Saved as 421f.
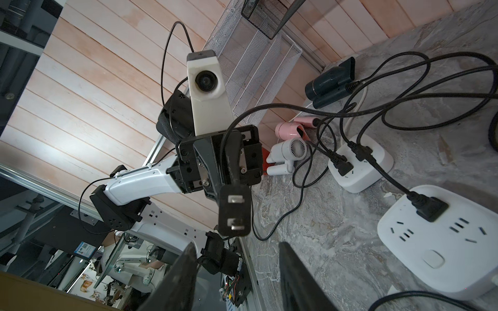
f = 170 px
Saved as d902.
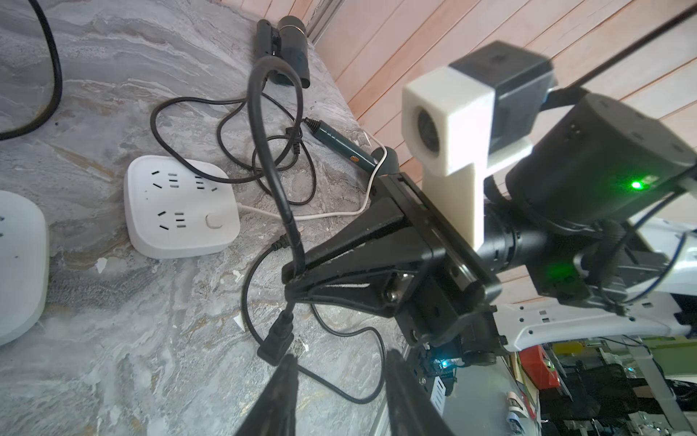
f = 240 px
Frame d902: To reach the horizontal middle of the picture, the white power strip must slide right.
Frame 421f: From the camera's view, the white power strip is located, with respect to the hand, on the right.
